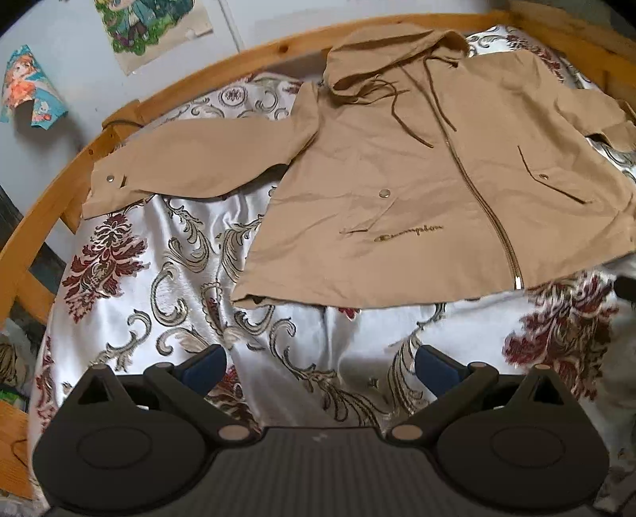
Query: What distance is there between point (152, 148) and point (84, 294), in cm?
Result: About 27.6 centimeters.
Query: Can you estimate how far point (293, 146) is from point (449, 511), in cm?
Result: About 45.6 centimeters.
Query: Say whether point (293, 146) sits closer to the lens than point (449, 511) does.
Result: Nope.
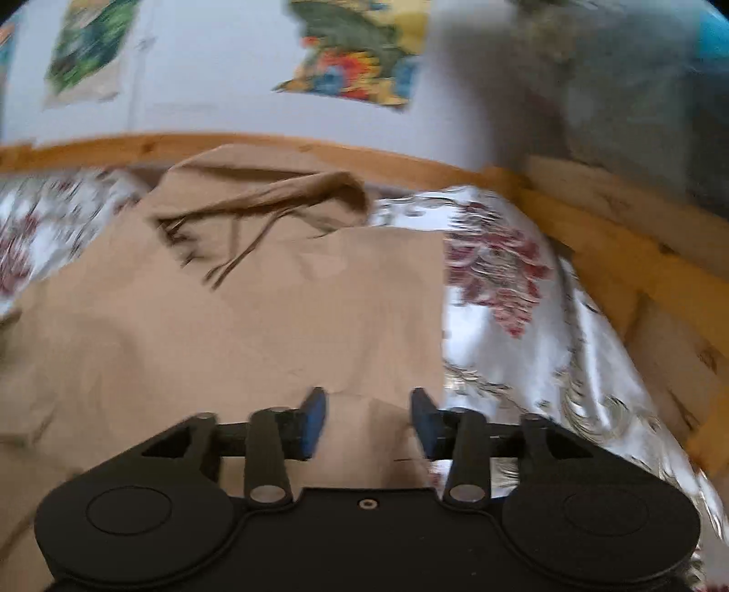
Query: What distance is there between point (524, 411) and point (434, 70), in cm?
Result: About 56.2 centimeters.
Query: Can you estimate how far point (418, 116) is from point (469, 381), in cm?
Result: About 48.1 centimeters.
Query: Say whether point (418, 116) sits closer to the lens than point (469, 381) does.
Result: Nope.
